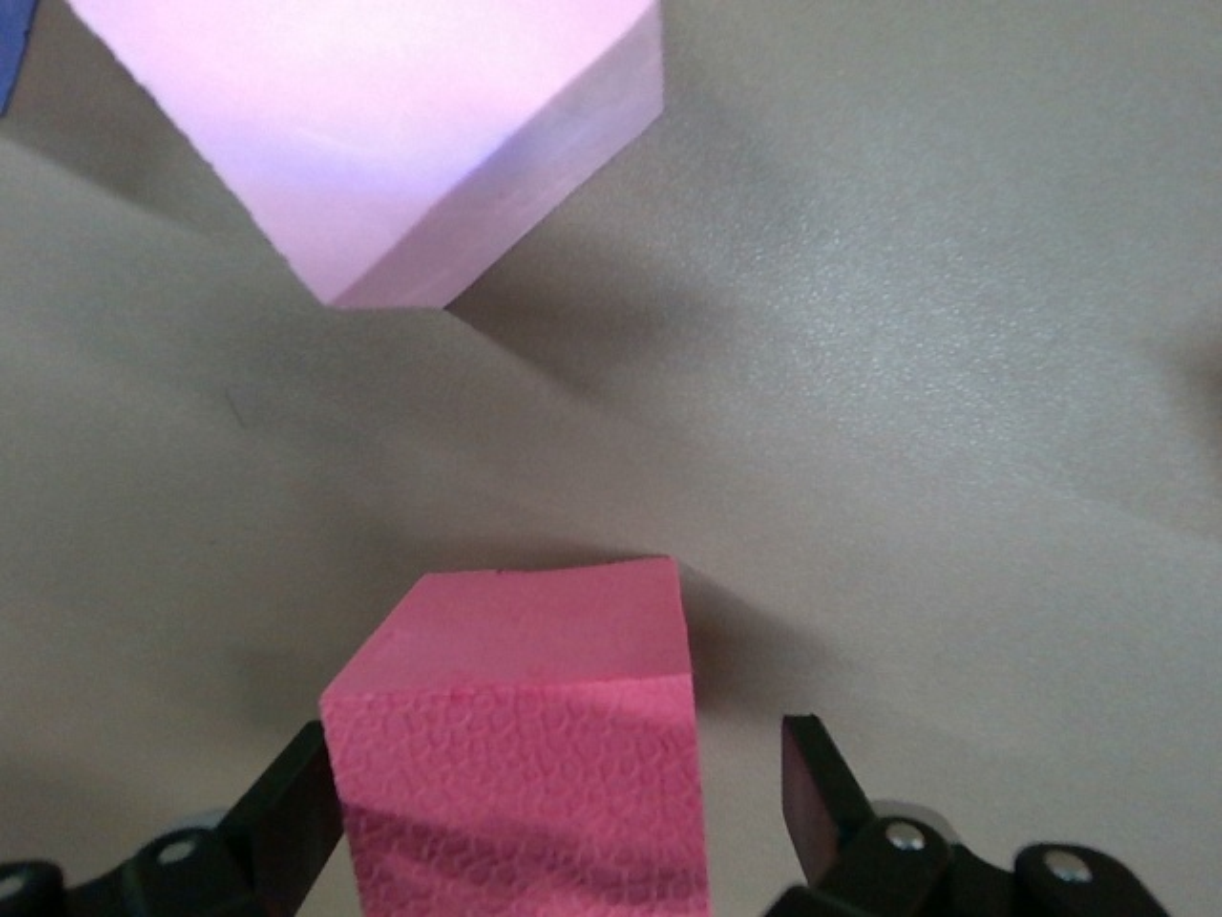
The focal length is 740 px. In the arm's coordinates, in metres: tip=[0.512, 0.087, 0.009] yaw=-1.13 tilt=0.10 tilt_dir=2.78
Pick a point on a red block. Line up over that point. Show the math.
Red block: pixel (516, 746)
Where the gripper would land: (566, 730)
Error right in the picture ≈ -0.001 m
Error up in the picture ≈ 0.025 m, after correcting for the viewing angle (in raw pixels, the point is below the landing spot)
Picture right, in the arm's axes = (cos(yaw), sin(yaw)) = (cos(-1.13), sin(-1.13)) = (0.427, -0.904)
Picture up, in the arm's axes = (-sin(yaw), cos(yaw)) = (0.904, 0.427)
Move = error right × picture right + error up × picture up = -0.001 × (0.427, -0.904) + 0.025 × (0.904, 0.427) = (0.022, 0.012) m
New position = tip + move = (0.512, 0.087) + (0.022, 0.012) = (0.534, 0.099) m
Length of the move = √(0.022² + 0.012²) = 0.025 m
Lined up before moving (within 0.02 m)? 0.025 ≥ 0.02, so no
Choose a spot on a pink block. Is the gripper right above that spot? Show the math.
Pink block: pixel (382, 134)
Where the gripper would land: (566, 730)
Error right in the picture ≈ -0.016 m
Error up in the picture ≈ 0.114 m
Picture right, in the arm's axes = (cos(yaw), sin(yaw)) = (cos(-1.13), sin(-1.13)) = (0.427, -0.904)
Picture up, in the arm's axes = (-sin(yaw), cos(yaw)) = (0.904, 0.427)
Move = error right × picture right + error up × picture up = -0.016 × (0.427, -0.904) + 0.114 × (0.904, 0.427) = (0.096, 0.063) m
New position = tip + move = (0.512, 0.087) + (0.096, 0.063) = (0.608, 0.150) m
Length of the move = √(0.096² + 0.063²) = 0.115 m
Lined up (within 0.02 m)? 0.115 ≥ 0.02, so no
